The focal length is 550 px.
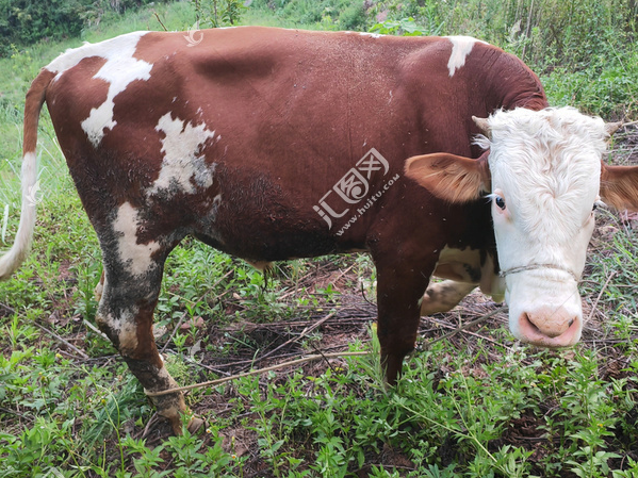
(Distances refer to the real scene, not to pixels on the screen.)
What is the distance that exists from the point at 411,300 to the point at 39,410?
2.13 metres

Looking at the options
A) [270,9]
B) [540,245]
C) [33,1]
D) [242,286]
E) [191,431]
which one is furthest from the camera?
[33,1]

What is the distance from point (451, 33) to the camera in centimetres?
643

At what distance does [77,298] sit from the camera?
413 cm

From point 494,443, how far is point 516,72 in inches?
67.4

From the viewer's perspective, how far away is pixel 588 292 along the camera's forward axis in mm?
3329

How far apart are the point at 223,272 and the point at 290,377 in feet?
4.24

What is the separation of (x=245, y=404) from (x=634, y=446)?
1.89m

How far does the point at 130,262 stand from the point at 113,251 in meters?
0.10

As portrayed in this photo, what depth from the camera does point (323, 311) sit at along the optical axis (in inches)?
147

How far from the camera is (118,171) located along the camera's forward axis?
105 inches

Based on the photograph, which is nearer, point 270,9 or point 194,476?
point 194,476

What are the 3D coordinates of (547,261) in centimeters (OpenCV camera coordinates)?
(86, 8, 201)

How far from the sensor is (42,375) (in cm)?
328

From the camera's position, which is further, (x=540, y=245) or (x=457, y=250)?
(x=457, y=250)

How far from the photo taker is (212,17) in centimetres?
555

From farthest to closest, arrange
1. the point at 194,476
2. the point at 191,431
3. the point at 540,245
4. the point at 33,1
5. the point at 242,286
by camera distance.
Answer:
the point at 33,1 > the point at 242,286 > the point at 191,431 > the point at 194,476 > the point at 540,245

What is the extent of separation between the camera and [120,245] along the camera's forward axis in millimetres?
2744

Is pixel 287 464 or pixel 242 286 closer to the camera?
pixel 287 464

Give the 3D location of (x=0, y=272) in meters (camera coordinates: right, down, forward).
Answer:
(-1.61, 0.16, 2.92)

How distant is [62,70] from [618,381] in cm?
305

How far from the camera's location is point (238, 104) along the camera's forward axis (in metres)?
2.63

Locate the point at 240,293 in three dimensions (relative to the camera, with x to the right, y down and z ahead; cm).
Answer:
(-53, 36, 386)
